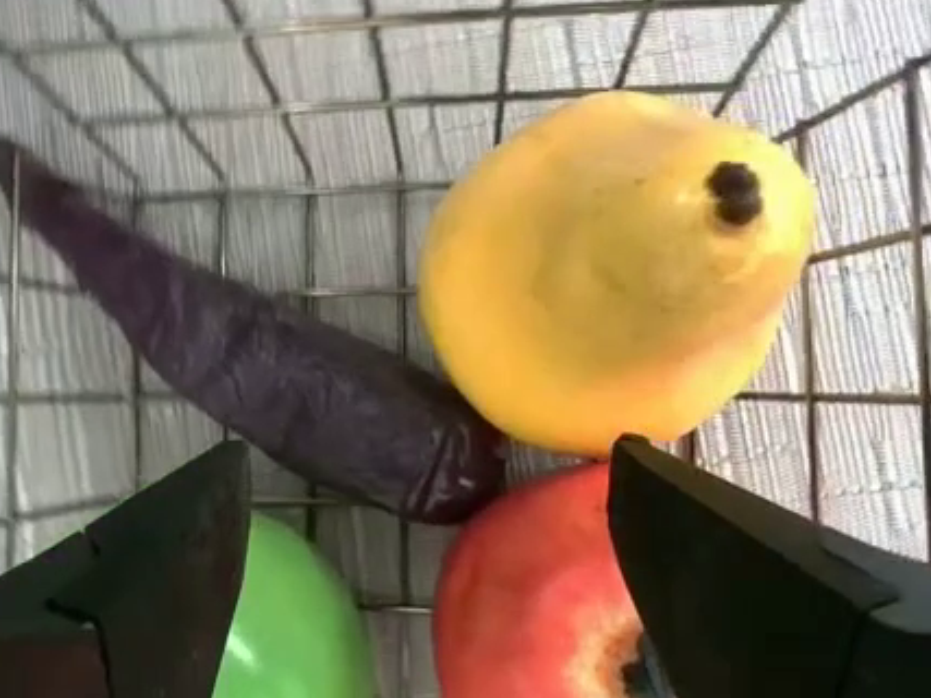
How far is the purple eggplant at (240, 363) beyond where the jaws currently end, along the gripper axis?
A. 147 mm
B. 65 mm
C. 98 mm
B
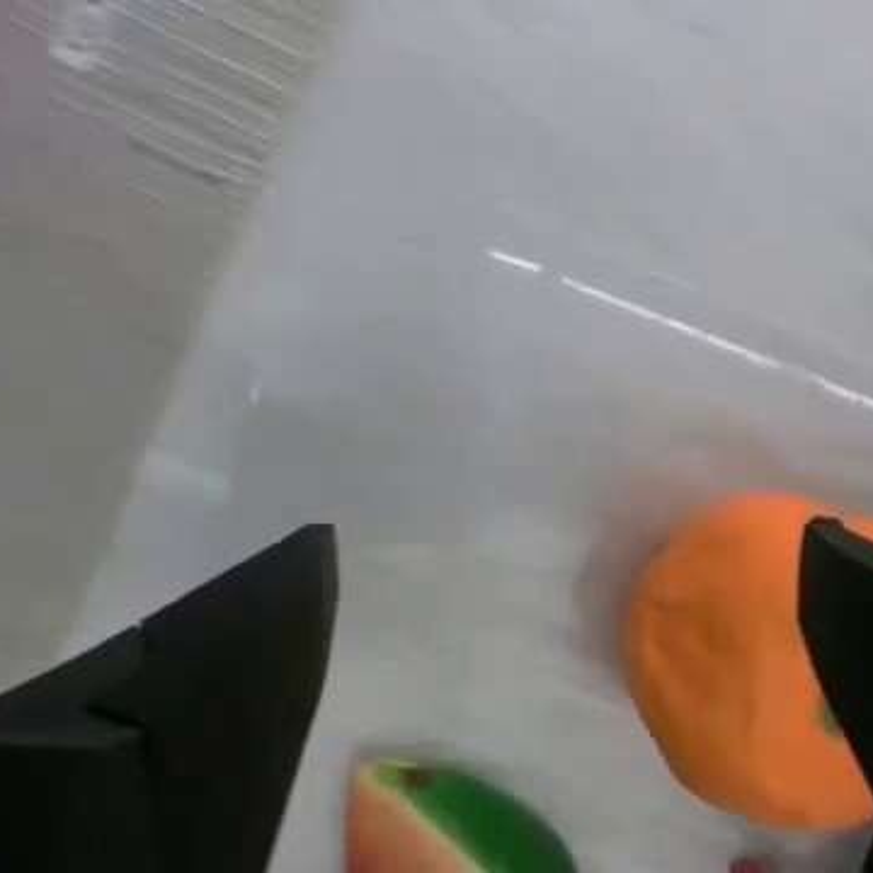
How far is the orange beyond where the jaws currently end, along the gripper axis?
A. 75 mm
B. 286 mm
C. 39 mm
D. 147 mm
C
